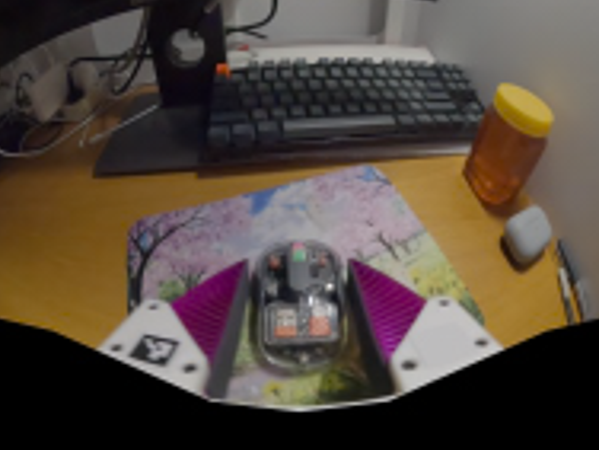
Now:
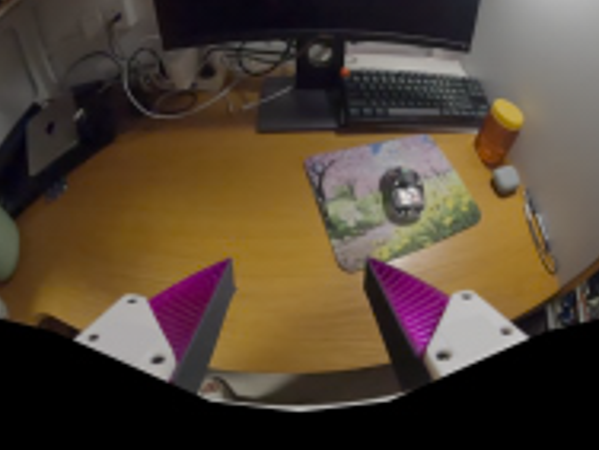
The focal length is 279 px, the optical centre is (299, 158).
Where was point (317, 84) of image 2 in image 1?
[189, 97]
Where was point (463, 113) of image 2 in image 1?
[439, 118]
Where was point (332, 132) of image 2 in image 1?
[193, 173]
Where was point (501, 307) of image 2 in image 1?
out of view
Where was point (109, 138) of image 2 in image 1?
out of view
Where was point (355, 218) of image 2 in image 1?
hidden
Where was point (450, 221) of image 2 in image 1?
hidden
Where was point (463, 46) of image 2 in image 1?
out of view
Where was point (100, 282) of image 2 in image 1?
out of view
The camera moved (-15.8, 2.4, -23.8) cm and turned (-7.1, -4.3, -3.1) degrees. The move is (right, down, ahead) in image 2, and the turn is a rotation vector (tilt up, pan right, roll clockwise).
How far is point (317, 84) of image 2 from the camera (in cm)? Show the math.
Same point in image 1: (189, 97)
Lens distortion: too large to triangulate
Estimated depth ≈ 59.6 cm
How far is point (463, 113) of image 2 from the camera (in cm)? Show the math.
Same point in image 1: (439, 118)
Lens distortion: too large to triangulate
Estimated depth ≈ 51.0 cm
